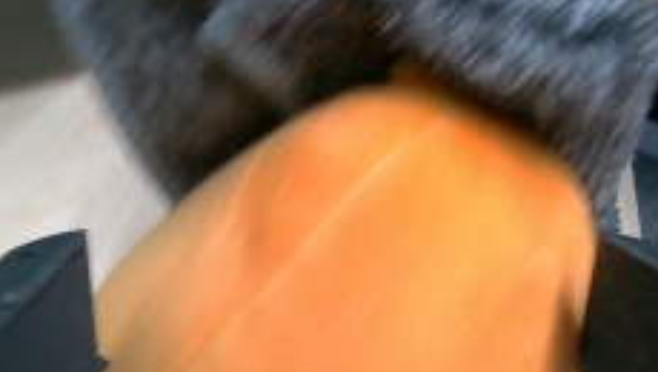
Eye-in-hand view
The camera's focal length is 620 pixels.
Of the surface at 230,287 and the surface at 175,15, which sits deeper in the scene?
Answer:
surface at 175,15
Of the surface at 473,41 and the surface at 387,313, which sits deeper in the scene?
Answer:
surface at 473,41
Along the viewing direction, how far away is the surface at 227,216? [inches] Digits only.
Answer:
3.8
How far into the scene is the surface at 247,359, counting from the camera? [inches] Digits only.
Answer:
3.0
